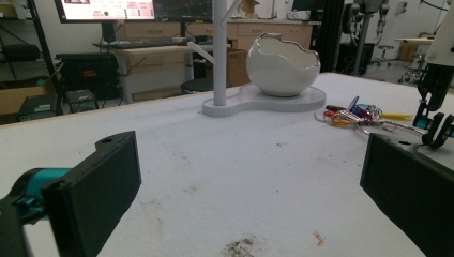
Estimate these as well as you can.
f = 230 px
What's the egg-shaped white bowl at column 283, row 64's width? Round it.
13 centimeters
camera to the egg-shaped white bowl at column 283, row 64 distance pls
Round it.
38 centimeters
